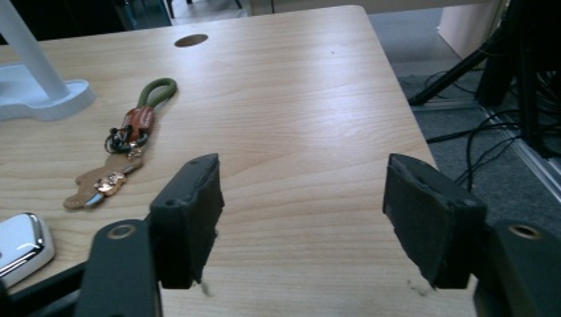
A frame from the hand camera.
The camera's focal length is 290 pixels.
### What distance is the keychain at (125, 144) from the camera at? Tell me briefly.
Depth: 22.2 centimeters.

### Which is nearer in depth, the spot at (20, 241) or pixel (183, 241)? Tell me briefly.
That would be pixel (183, 241).

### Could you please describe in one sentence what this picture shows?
Two black gripper fingers reach over a light wood-grain tabletop with a keychain with a green cord loop, a shiny white object with rounded corners and a white stand on the left, and black cables on the grey floor to the right.

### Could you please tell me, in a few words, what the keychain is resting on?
A light wooden table

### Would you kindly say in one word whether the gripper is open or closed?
Open

